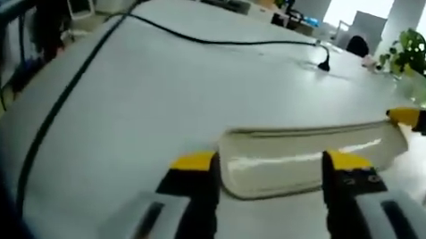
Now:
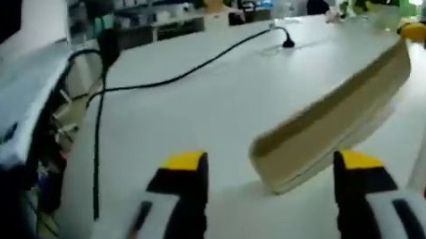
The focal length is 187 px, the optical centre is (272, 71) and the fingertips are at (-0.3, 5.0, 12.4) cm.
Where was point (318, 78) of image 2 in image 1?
[331, 110]
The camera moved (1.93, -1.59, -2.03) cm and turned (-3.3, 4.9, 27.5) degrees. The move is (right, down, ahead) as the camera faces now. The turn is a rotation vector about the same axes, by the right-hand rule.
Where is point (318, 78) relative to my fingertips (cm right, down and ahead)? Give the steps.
Match in image 1: (331, 110)
Lens distortion: too large to triangulate
Estimated depth ≈ 32.9 cm
Right of the camera ≈ 8.2 cm
Down from the camera ≈ 1.1 cm
From the fingertips = (right, down, depth) − fingertips = (8.2, 1.1, 32.9) − (-0.3, 5.0, 12.4) = (8.5, -3.9, 20.5) cm
If I closed now, would that point be between the fingertips? no
